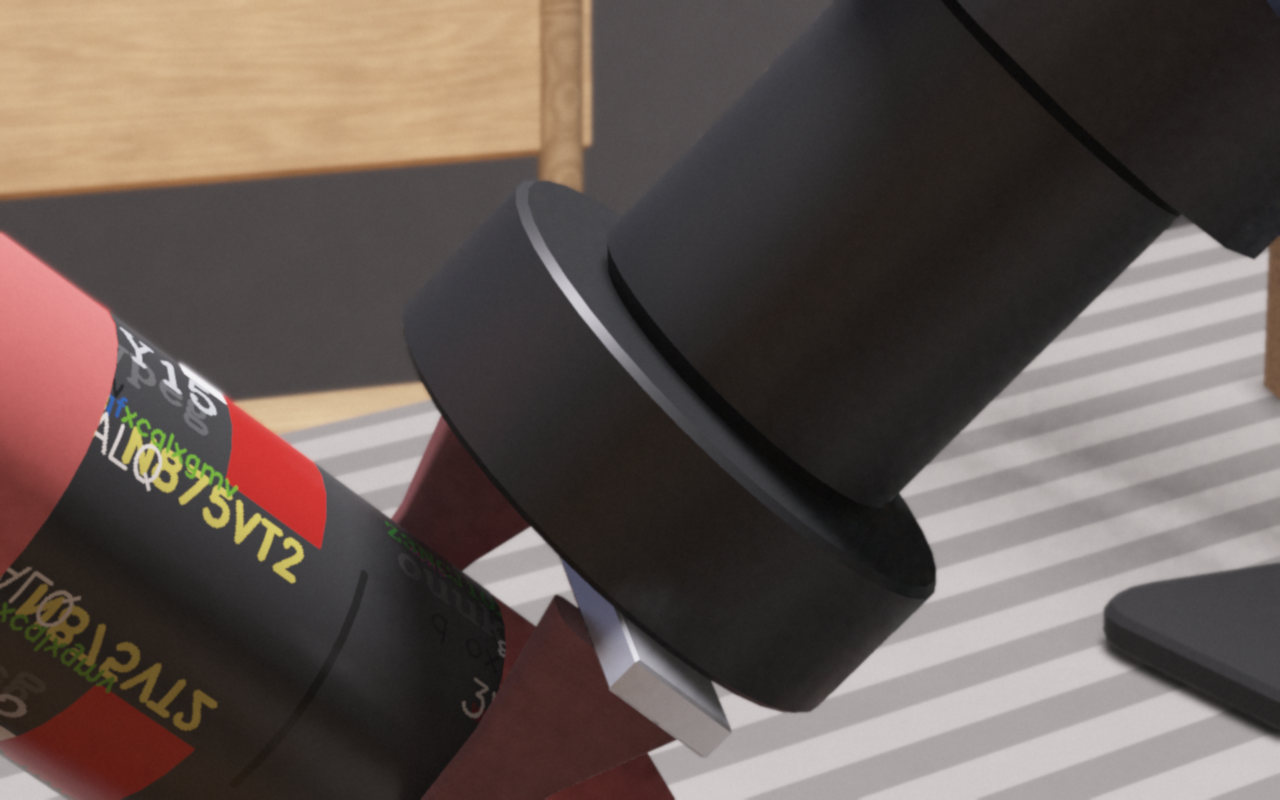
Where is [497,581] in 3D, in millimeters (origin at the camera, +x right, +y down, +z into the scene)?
(-39, 49, 1198)

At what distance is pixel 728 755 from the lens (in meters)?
1.057

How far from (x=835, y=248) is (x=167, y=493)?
9.7 centimetres

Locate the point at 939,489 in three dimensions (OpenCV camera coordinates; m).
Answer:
(0.087, 0.026, 1.289)

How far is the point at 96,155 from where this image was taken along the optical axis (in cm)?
260.0

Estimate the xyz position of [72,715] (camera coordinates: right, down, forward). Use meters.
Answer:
(-0.078, 0.043, 0.608)

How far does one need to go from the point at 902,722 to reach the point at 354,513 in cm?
46.6

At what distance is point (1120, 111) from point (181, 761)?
0.158 meters

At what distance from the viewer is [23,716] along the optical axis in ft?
1.997

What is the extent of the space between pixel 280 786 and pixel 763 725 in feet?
1.535

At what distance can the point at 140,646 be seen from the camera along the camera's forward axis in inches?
23.75

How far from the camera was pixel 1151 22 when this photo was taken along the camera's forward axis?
1.907 feet

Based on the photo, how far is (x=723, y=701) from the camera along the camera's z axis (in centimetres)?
109.7

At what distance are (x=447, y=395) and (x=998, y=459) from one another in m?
0.724

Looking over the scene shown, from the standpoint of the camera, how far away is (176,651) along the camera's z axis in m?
0.605

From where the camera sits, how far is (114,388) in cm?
60.3

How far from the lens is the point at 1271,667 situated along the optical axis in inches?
42.72

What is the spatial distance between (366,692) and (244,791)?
2.2 centimetres
